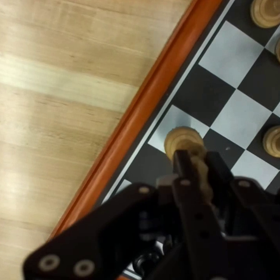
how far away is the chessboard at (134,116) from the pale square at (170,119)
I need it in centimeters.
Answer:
3.1
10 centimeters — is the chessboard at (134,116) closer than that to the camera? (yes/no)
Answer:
no
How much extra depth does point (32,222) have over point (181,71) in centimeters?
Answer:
5.1
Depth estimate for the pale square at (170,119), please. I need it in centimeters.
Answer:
24.6
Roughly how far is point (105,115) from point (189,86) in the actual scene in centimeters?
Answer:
8.0
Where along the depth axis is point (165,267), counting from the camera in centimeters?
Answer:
8.3
